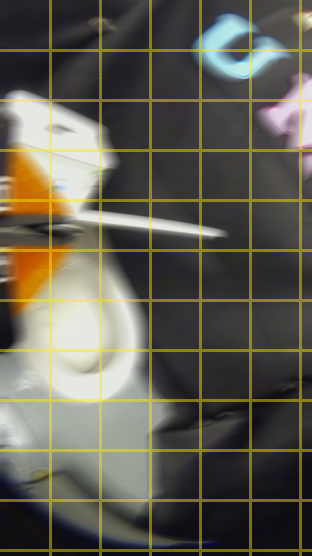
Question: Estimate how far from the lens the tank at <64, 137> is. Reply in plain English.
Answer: Its depth is about 377 mm.

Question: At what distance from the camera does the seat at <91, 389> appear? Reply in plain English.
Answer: 372 mm from the camera.

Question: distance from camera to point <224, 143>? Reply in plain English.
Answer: That's 555 mm.

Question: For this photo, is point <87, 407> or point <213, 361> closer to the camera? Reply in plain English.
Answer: Point <87, 407> sits closer.

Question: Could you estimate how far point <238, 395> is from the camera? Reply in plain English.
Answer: I'd estimate 789 mm.

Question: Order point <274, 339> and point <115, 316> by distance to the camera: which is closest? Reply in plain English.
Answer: Point <115, 316> is the nearer one.

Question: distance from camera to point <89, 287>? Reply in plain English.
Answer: 570 mm from the camera.

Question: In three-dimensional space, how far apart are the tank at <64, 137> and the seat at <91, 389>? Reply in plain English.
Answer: roughly 533 mm

